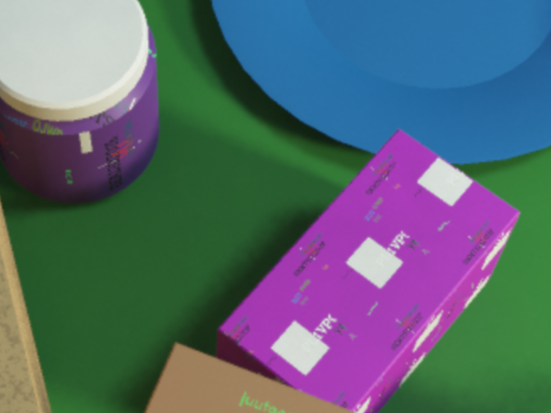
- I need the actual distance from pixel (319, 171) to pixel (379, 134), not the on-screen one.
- Approximately 1.4 in
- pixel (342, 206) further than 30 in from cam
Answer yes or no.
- No
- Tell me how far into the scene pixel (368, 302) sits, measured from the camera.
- Approximately 23.6 in
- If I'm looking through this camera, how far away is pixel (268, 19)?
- Approximately 29.1 in
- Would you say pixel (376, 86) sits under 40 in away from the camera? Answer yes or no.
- Yes
